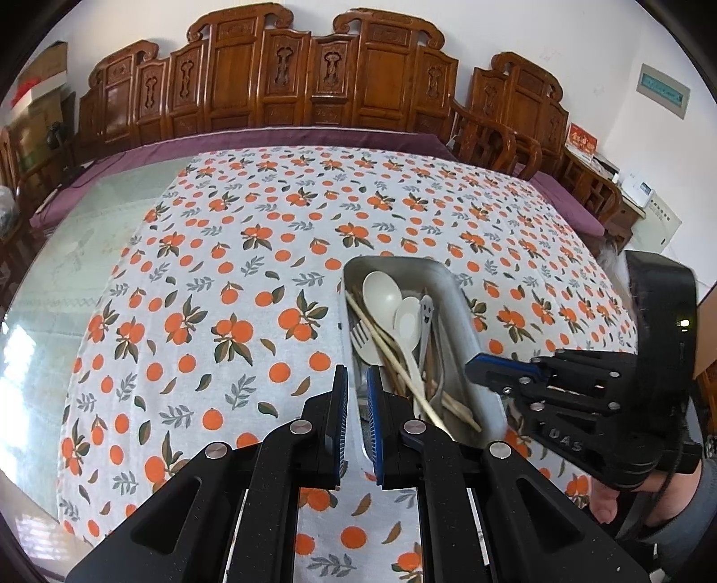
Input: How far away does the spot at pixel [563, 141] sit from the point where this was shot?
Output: 1110mm
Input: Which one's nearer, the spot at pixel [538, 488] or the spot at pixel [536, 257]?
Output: the spot at pixel [538, 488]
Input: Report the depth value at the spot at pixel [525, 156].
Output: 835mm
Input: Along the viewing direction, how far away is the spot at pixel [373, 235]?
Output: 398mm
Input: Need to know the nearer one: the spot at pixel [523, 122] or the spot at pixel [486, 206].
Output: the spot at pixel [486, 206]
